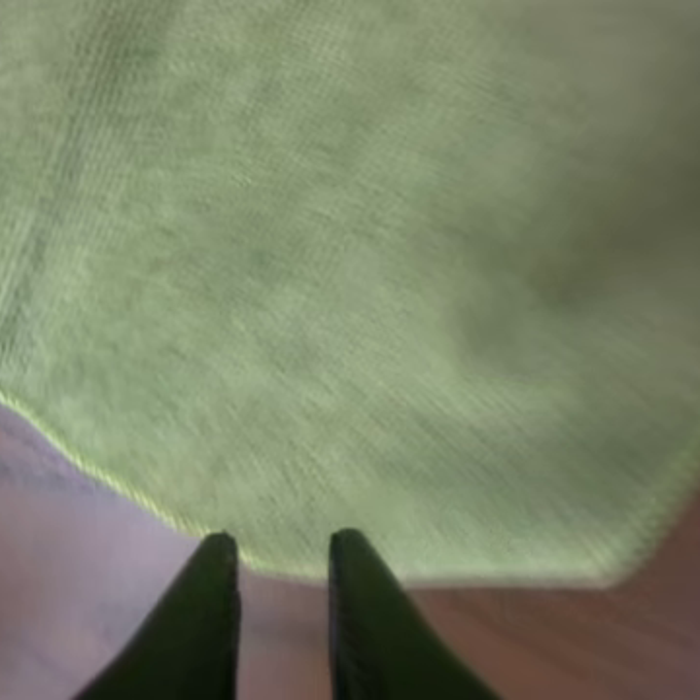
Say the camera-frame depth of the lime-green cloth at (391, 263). I'd say 14 centimeters.
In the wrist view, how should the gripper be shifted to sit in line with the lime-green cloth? Needs 3 centimeters right and 3 centimeters up to point at the lime-green cloth.
